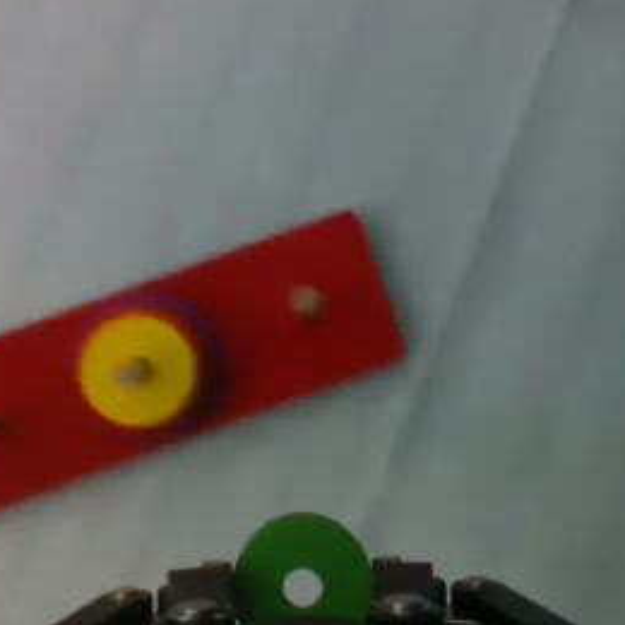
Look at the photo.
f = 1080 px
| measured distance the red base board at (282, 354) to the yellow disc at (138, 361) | 4.3 cm |
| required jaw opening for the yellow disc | 3.5 cm |
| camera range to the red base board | 32.8 cm |
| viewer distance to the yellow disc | 32.0 cm |
